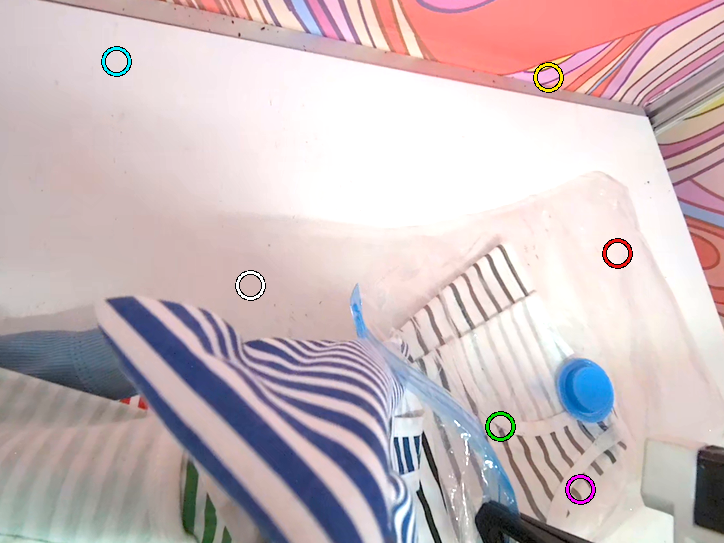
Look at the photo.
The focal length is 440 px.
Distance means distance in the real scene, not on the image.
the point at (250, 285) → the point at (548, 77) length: 47.0 centimeters.
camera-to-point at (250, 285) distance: 30.1 centimeters.
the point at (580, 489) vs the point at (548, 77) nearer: The point at (580, 489).
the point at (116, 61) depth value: 30.7 centimeters.
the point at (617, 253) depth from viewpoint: 49.9 centimeters.
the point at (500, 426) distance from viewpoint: 36.1 centimeters.
